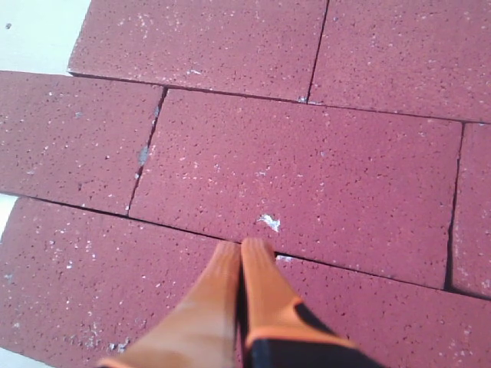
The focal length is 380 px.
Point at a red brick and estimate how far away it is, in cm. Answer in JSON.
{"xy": [357, 184], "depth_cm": 27.6}
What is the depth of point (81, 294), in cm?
30.1
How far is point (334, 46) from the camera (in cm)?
31.0
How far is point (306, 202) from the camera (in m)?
0.28
